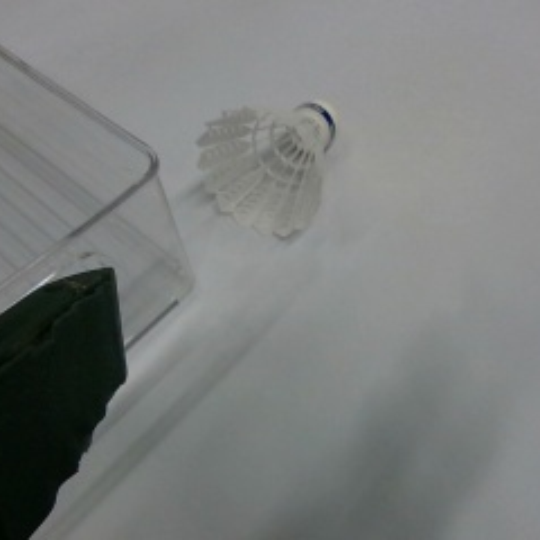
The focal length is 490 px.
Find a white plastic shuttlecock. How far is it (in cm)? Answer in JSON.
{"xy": [266, 147], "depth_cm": 27.6}
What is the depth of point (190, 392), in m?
0.200
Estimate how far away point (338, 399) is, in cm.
20.0
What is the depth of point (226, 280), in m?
0.229
